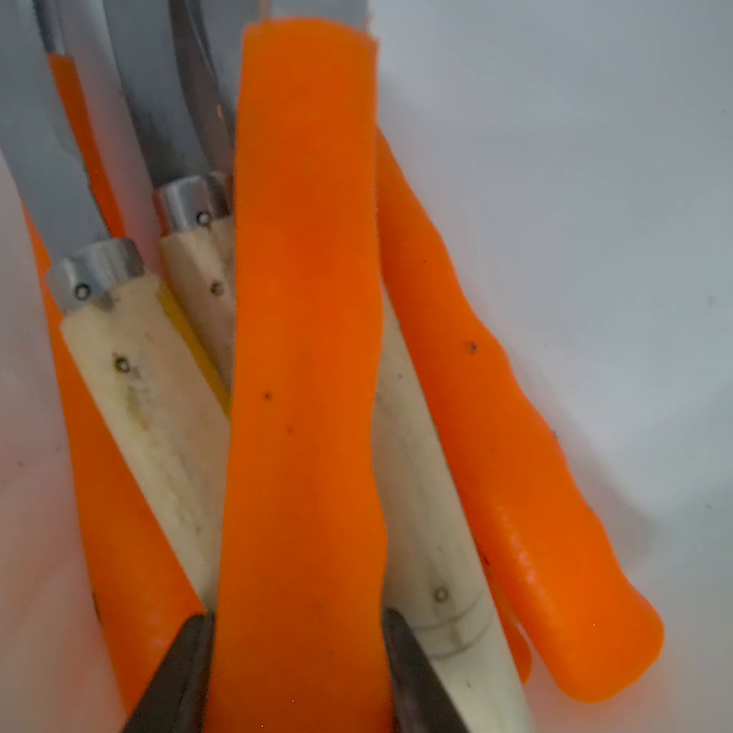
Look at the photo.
(1) How much more forward travel do the fingers need to be level with the orange handle at 593,627 in centimeters?
Solution: Around 2.1cm forward.
(2) Tell me the sideways distance I'd have to cover to line up with the orange handle at 593,627. Report lengths in centimeters.
Solution: Roughly 7.3cm to the right.
